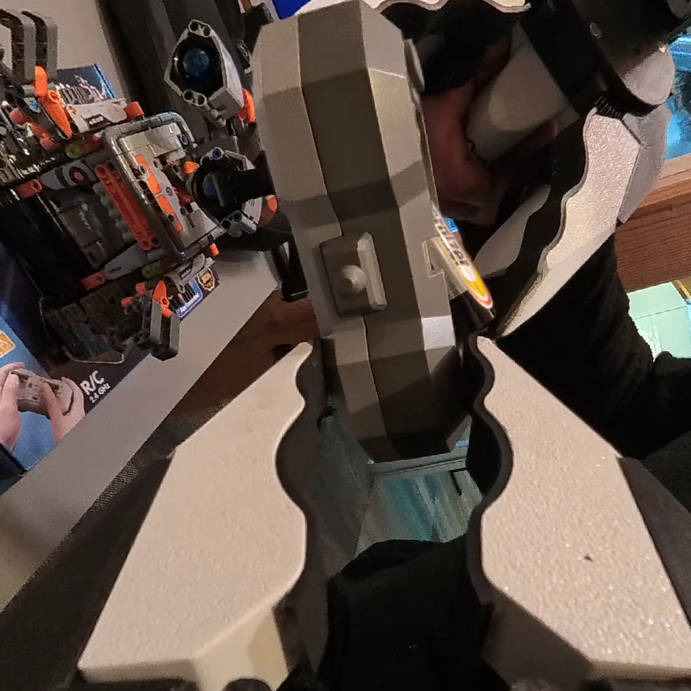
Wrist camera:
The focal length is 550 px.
Input: How much further from the camera does the point at (687, 206) appear to be than the point at (104, 96)? Roughly is fine. Write numbers in words.
Output: Thirty-eight centimetres.
Input: How far is the point at (332, 49) from where the picture was taken? Roughly is fine. Write numbers in words.
Output: Eleven centimetres.
Input: Can you tell how far the point at (107, 276) is from the camera? Roughly is fine. Write numbers in words.
Output: Forty-one centimetres.
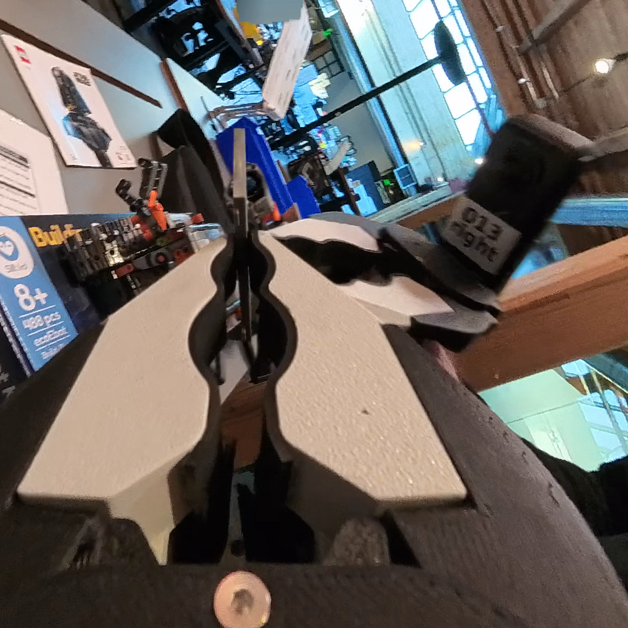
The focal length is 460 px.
Input: How much further from the camera does the point at (523, 42) appear to be than the point at (322, 486)? Roughly is fine. Write numbers in words.
Output: Five hundred four centimetres.
Input: How far is the point at (285, 143) from where the picture was taken? Roughly is fine. Write numbers in words.
Output: Three hundred nineteen centimetres.
Input: Can you tell how far the point at (28, 26) is from the camera? Roughly is fine. Write numbers in words.
Output: Fifty-six centimetres.
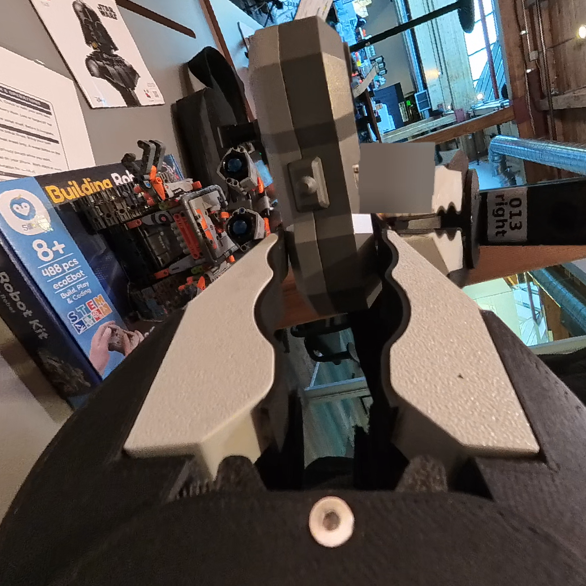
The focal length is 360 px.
Input: How much further from the camera does the point at (148, 24) appear to be than the point at (70, 191)? Roughly is fine. Write numbers in words.
Output: Thirty-one centimetres.
Input: How far is the point at (322, 352) from where the picture was taken? Roughly is fine. Write numbers in words.
Output: Two hundred eleven centimetres.
Input: Can you tell how far the point at (129, 399) is from the camera? Roughly is fine. Write numbers in words.
Output: Eight centimetres.
